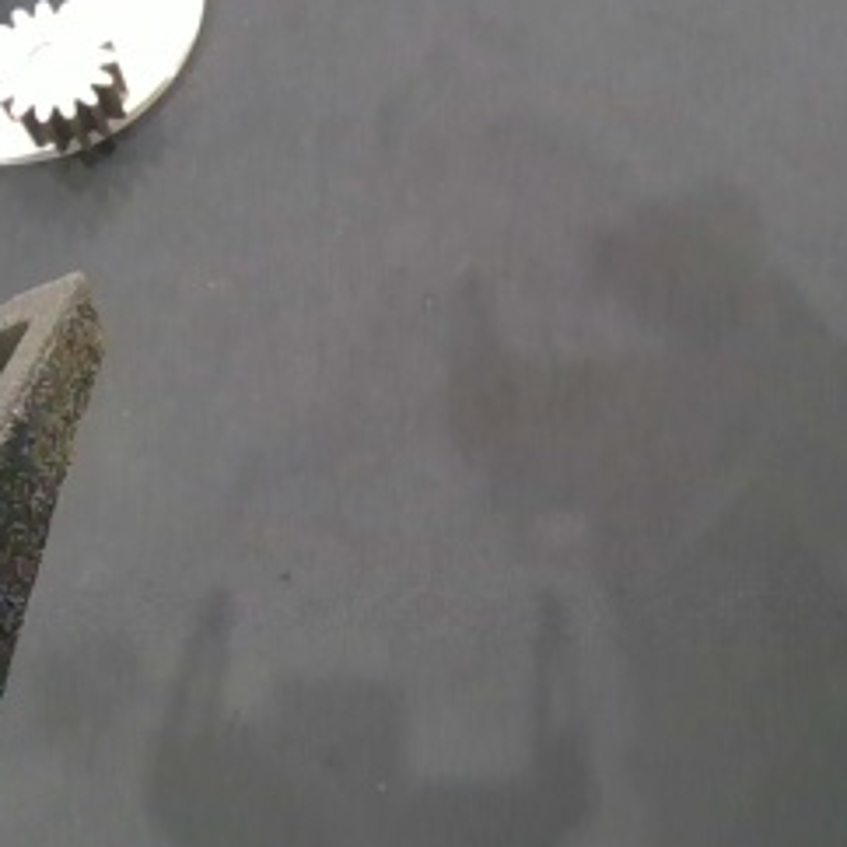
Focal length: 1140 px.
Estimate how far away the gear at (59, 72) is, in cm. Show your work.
Real span ≈ 3.4 cm
Edges: (26, 123), (84, 35)
Span in pixels = √((84 − 26)² + (123 − 35)²) = 105 px
Distance = focal length × real span / span in pixels = 1140 × 3.4 / 105 = 36.9 cm
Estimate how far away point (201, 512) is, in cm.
36.6
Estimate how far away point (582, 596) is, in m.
0.368
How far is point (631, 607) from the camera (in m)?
0.368
